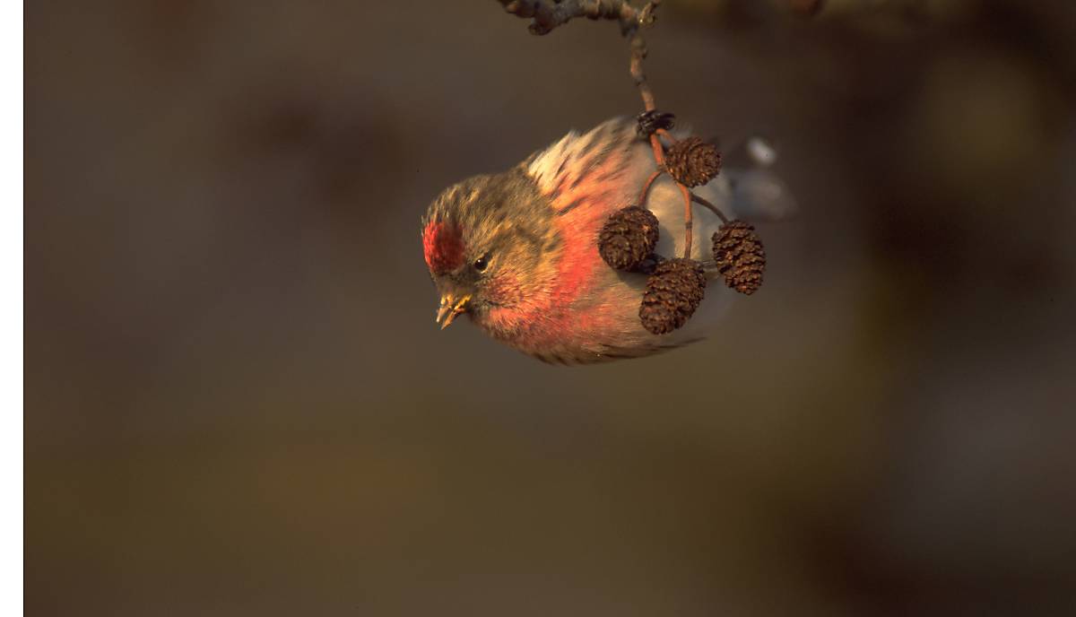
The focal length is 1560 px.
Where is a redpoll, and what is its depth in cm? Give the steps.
Position in the image: (556, 247)
Opposite edges: (430, 267), (789, 205)
Size in pixels = sqrt((789 - 430)^2 + (267 - 205)^2) = 364 px
True size: about 7.2 cm
Depth = focal length * true size / size in pixels = 1560 * 7.2 / 364 = 30.9 cm
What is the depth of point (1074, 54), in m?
0.413
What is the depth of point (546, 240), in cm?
31.1
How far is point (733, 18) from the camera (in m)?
0.367
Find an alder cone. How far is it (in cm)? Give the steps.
Position in the image: (672, 295)
Opposite edges: (649, 330), (694, 261)
Size in pixels = sqrt((694 - 649)^2 + (330 - 261)^2) = 82 px
True size: about 1.4 cm
Depth = focal length * true size / size in pixels = 1560 * 1.4 / 82 = 26.6 cm
